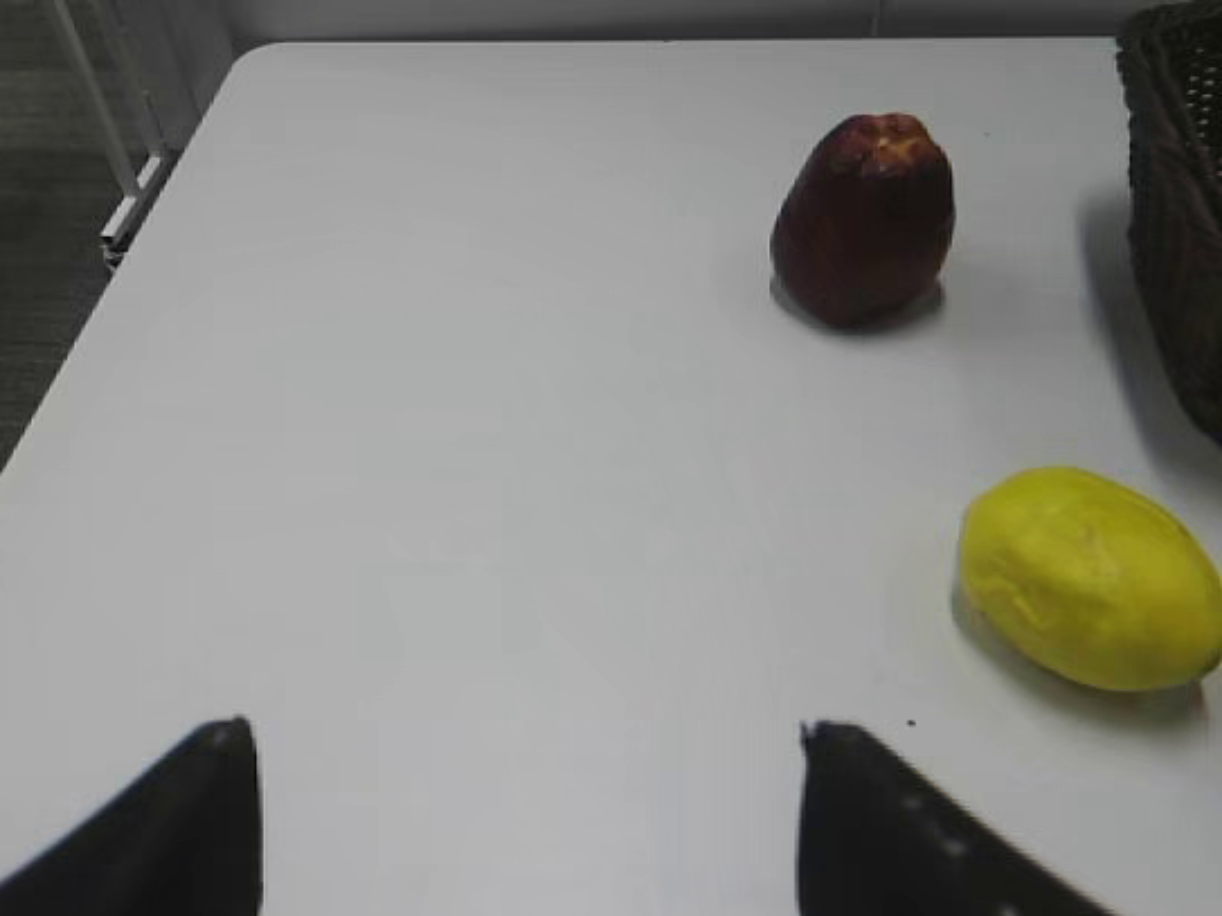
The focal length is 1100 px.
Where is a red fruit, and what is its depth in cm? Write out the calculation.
Pixel: (865, 219)
Edges: (836, 328), (895, 114)
Size in the image = √((895 − 836)² + (328 − 114)²) = 222 px
Physical size ≈ 10.0 cm
Depth = focal length × physical size ÷ size in the image = 1100 × 10.0 ÷ 222 = 49.5 cm
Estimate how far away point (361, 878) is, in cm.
38.8
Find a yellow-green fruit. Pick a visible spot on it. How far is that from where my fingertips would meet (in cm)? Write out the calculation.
Where the fingertips would meet: at (522, 795), depth ≈ 12.0 cm
Yellow-green fruit: at (1092, 579), depth ≈ 39.0 cm
Ahead = object depth − fingertip depth = 39.0 − 12.0 = 27.0 cm
Right of the fingertips ≈ 20.4 cm
Down from the fingertips ≈ -0.5 cm
Total distance = √(ahead² + right² + down²) = √(27.0² + 20.4² + (-0.5)²) = 33.8 cm
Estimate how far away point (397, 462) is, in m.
0.506
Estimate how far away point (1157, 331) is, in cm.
51.5
